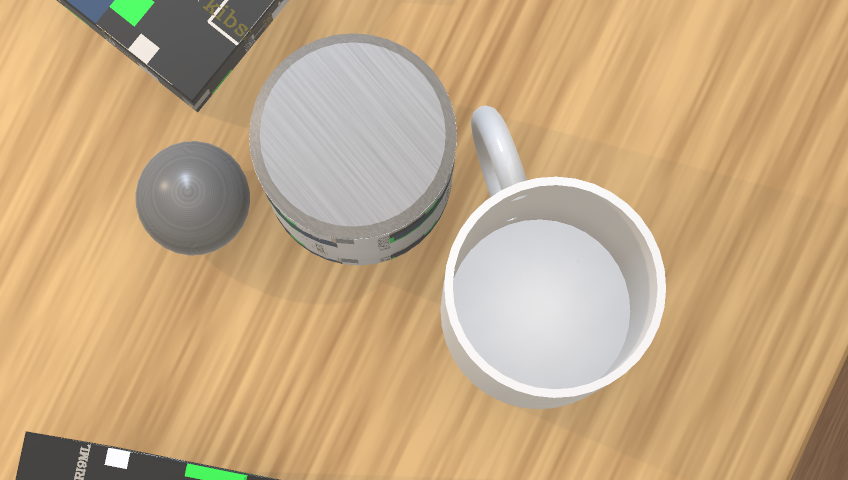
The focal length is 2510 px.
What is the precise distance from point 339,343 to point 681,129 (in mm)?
161

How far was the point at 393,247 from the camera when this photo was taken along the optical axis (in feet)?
3.112

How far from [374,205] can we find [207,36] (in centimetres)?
13.2

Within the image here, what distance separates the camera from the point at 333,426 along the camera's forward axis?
3.246 feet

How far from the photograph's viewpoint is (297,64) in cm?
89.3

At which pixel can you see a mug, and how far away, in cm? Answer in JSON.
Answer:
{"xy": [547, 282], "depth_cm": 99.1}

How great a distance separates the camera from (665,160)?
100.1 centimetres

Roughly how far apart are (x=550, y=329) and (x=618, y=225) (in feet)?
0.279

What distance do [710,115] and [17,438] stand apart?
0.995 ft

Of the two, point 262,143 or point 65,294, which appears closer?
point 262,143

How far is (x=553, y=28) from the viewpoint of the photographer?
100.6 cm

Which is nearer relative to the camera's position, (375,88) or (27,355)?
(375,88)

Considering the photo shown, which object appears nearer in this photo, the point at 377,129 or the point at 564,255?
the point at 377,129

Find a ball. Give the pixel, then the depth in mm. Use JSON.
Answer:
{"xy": [192, 198], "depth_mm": 954}

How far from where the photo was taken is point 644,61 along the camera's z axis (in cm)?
100.5

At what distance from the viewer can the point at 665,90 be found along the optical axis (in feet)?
3.293

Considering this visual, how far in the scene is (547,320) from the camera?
0.990 metres

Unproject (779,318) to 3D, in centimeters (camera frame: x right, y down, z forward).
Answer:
(14.1, 3.1, 99.5)

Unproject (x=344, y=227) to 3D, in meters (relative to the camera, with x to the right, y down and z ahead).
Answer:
(-0.028, -0.004, 0.887)
